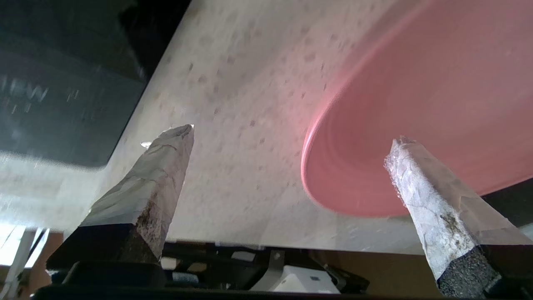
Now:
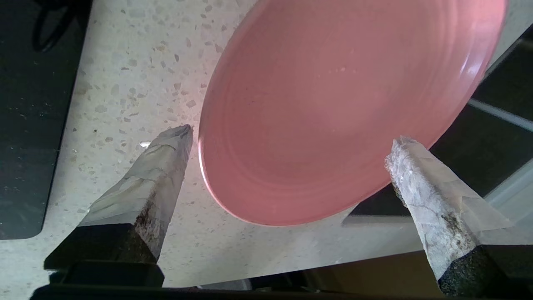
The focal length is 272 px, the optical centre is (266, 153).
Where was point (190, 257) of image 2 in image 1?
[235, 218]
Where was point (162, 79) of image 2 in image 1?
[290, 17]
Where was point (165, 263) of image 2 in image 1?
[210, 218]
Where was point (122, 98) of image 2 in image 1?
[236, 30]
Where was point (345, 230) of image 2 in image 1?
[387, 224]
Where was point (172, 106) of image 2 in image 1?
[286, 56]
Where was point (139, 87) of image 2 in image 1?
[260, 22]
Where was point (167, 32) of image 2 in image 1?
out of view
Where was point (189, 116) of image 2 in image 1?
[299, 72]
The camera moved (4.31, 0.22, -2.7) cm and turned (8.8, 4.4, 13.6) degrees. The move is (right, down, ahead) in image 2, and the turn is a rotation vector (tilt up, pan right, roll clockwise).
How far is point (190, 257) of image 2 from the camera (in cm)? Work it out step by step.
Match in image 1: (235, 218)
Lens distortion: small
With the camera's turn undone = (235, 218) rotated by (-8.8, -4.4, -13.6) degrees = (234, 273)
Shift in x = 234 - 190 = 44 px
Pixels from centre = 234 - 266 = -32 px
Depth = (focal length · move right - pixels from centre · move ahead) / shift = (272 · 4.31 - (-32) · (-2.7)) / 44 = (1172.32 - 86.4) / 44 = 1085.92 / 44 = 24.7 cm
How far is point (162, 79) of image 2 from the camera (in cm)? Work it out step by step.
Match in image 1: (290, 17)
Lens distortion: small
With the camera's turn undone = (290, 17) rotated by (-8.8, -4.4, -13.6) degrees = (242, 66)
Shift in x = 242 - 162 = 80 px
Pixels from centre = 242 - 266 = -24 px
Depth = (focal length · move right - pixels from centre · move ahead) / shift = (272 · 4.31 - (-24) · (-2.7)) / 80 = (1172.32 - 64.8) / 80 = 1107.52 / 80 = 13.8 cm
